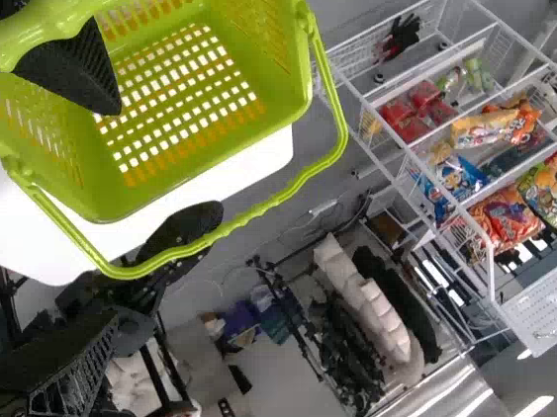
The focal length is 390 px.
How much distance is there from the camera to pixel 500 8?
2.282 metres

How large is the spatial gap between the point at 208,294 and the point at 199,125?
10.639ft

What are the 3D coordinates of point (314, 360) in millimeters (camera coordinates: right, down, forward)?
(308, 1319, 3356)

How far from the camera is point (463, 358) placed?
334.6cm

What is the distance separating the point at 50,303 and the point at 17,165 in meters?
2.349

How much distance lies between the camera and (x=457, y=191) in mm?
1508

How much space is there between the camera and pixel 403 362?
9.966ft

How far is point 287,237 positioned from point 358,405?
4.688 feet

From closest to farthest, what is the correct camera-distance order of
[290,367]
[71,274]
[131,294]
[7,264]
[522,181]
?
[131,294] < [7,264] < [71,274] < [522,181] < [290,367]

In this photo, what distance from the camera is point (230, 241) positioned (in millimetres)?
2897

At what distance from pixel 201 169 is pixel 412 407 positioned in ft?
11.656

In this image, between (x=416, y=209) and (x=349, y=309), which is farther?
(x=349, y=309)

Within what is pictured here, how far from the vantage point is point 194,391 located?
3.462 metres

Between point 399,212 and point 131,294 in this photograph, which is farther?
point 399,212

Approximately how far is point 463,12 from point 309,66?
2191 mm

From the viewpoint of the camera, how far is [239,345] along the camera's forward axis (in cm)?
431.0

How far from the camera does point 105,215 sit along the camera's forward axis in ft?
1.244

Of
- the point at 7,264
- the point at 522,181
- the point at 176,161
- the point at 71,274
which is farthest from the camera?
the point at 522,181

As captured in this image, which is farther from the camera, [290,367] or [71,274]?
[290,367]

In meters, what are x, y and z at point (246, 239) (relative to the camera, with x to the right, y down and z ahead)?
(-0.246, 0.243, 3.022)

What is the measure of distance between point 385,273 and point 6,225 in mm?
3040

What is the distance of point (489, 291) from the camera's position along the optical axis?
1363mm

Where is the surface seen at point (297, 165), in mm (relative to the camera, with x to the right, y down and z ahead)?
(122, -280, 2541)
